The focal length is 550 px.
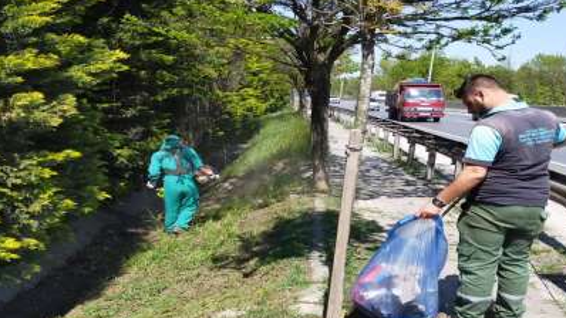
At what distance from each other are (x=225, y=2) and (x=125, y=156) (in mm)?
3775

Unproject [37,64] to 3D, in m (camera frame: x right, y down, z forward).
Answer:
(-2.31, -0.88, 5.31)

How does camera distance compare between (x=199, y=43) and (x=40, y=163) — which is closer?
(x=40, y=163)

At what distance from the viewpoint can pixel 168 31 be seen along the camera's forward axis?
7.44 m

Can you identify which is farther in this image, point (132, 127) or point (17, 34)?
point (132, 127)

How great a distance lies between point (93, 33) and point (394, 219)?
519cm

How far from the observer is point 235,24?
663 cm

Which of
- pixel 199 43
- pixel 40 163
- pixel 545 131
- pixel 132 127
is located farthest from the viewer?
pixel 132 127

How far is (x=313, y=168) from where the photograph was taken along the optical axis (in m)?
8.98

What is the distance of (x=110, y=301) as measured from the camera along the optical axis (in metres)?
6.03

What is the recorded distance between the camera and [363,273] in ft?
11.6

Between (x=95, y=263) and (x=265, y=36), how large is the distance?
3891mm

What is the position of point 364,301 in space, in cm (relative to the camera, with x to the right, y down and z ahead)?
(52, 90, 342)

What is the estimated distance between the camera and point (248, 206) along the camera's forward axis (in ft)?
29.8

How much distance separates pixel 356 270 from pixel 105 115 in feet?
17.4

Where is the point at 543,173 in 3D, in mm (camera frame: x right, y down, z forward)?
(1655, 96, 3475)

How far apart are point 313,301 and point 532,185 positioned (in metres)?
1.90

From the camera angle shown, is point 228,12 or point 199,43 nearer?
point 228,12

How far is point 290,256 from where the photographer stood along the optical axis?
5800mm

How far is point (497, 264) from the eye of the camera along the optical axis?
11.9 ft

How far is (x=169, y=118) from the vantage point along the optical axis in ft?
34.0

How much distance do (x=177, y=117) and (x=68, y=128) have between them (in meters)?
4.46

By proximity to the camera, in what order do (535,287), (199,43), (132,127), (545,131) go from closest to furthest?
(545,131) < (535,287) < (199,43) < (132,127)
